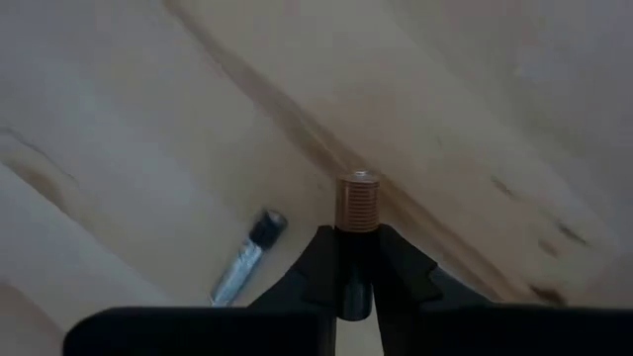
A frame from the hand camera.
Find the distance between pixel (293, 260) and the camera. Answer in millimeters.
126 millimeters.
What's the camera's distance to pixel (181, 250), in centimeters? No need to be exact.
Roughly 13 centimeters from the viewpoint.
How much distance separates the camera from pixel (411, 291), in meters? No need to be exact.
The depth is 0.06 meters.
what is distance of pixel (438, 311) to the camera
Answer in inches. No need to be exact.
It's roughly 2 inches from the lens.
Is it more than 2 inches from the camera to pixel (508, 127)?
yes
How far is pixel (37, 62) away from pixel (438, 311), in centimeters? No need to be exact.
Estimated: 16 centimeters.
